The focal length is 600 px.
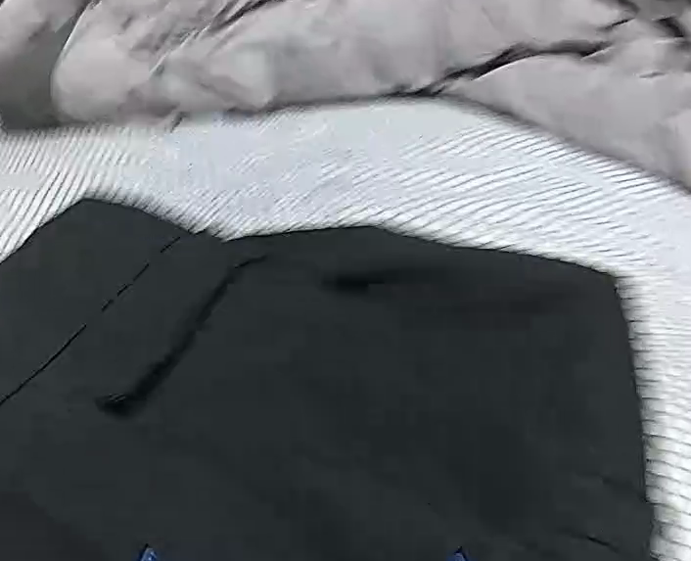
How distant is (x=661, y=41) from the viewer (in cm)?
50.9

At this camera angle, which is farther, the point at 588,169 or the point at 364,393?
the point at 588,169

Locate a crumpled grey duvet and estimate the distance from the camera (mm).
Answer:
(422, 21), 647 mm

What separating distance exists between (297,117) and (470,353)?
45.1 cm

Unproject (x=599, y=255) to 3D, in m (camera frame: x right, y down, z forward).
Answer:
(0.169, -0.023, 0.377)

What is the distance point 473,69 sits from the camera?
64.1 cm

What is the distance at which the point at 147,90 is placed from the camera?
0.588 metres

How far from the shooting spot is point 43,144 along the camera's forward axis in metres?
0.572

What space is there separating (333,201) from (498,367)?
0.865 ft

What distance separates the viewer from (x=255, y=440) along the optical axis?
16.7cm

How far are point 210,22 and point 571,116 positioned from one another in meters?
0.416

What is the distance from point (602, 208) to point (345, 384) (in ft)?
1.098

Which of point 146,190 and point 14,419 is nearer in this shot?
point 14,419

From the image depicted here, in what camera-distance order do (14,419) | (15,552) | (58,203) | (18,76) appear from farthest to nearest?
(18,76) → (58,203) → (14,419) → (15,552)

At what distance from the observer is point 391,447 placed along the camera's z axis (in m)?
0.166

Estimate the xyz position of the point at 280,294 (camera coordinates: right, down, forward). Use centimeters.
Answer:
(-2.4, 0.5, 22.4)

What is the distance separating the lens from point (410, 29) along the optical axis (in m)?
0.647

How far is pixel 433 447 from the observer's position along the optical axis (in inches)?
6.57
